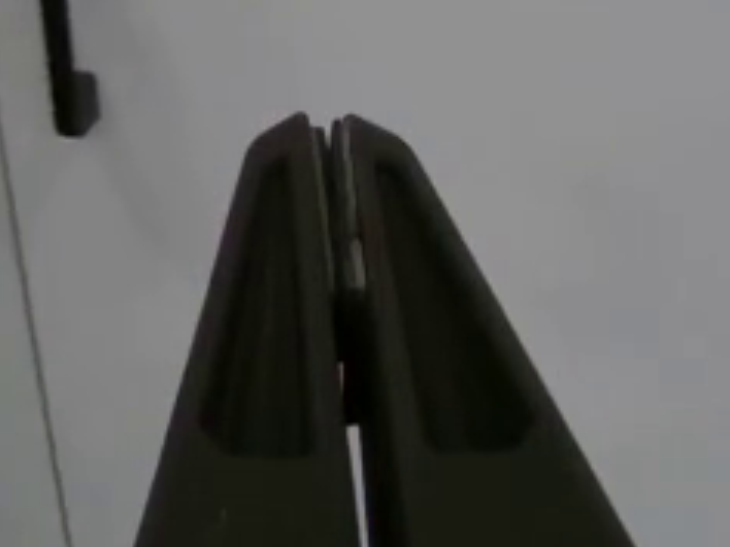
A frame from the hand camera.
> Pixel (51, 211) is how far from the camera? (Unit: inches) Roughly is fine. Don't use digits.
Sixteen inches.
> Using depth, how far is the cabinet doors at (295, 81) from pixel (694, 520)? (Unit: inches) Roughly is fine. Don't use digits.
Eleven inches.
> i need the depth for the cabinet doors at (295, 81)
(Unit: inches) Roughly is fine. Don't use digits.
Fourteen inches.
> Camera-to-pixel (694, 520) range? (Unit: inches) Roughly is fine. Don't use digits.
Nineteen inches.
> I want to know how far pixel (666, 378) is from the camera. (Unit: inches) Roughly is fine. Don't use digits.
Seventeen inches.
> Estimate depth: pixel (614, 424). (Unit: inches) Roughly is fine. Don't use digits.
Eighteen inches.
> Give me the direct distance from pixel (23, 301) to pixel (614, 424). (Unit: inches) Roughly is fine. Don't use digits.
Ten inches.
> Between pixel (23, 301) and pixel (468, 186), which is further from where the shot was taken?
Pixel (23, 301).
